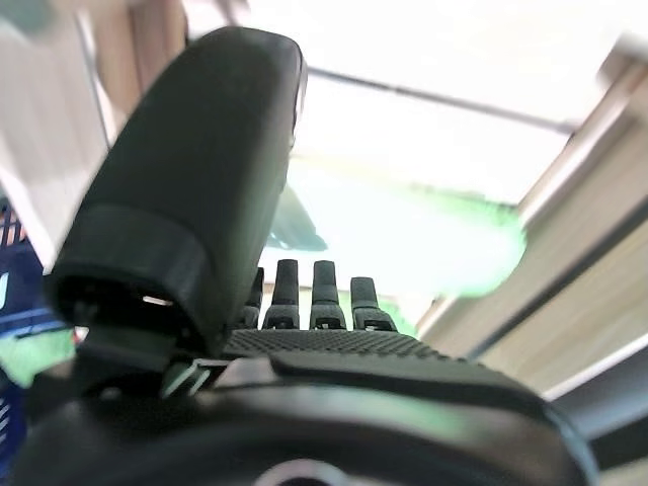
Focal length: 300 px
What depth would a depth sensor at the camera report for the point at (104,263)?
1.9 inches

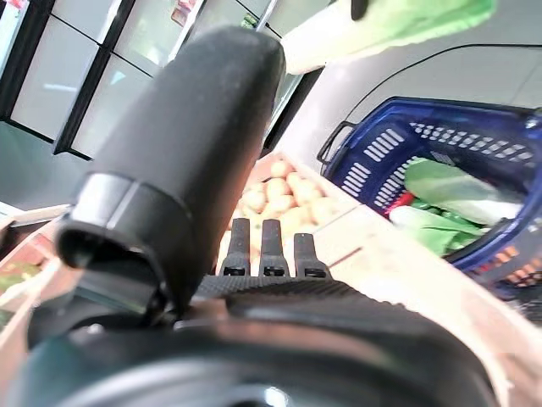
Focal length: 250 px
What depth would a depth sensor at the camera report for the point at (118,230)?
1.9 inches

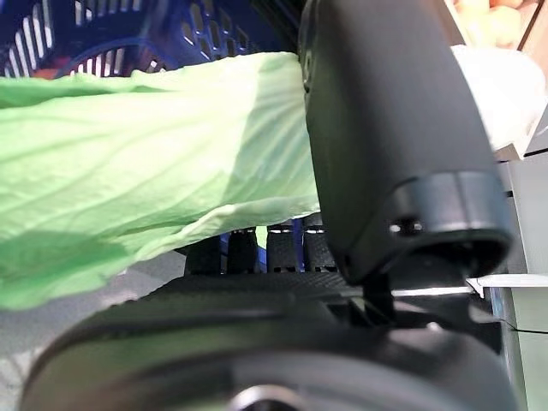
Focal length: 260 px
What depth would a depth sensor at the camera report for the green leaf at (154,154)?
3.9 inches

